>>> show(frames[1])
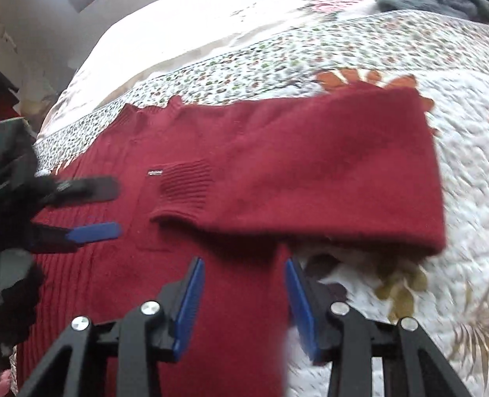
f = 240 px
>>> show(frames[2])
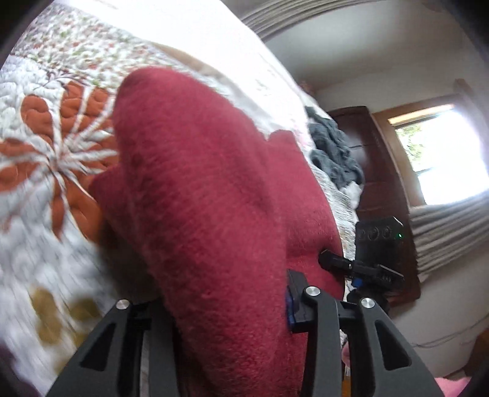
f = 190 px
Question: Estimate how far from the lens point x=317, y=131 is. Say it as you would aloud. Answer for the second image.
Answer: Ninety centimetres.

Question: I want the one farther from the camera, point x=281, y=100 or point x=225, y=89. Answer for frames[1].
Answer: Point x=225, y=89.

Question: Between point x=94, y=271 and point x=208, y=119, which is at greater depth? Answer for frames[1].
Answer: Point x=208, y=119.

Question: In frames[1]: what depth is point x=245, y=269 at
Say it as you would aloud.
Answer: Nineteen centimetres.

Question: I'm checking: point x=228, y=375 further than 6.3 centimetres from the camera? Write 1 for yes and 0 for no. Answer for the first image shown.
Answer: 1

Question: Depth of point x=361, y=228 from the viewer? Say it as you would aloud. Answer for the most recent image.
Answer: Twenty-seven centimetres.

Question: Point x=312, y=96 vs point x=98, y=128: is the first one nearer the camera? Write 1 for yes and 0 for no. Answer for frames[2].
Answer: 0

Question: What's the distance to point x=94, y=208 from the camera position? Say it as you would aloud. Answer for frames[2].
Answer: Ten centimetres.

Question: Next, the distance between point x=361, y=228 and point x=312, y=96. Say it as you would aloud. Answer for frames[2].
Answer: One hundred ninety-seven centimetres.

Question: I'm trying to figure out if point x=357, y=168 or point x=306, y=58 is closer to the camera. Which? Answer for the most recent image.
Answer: Point x=357, y=168.

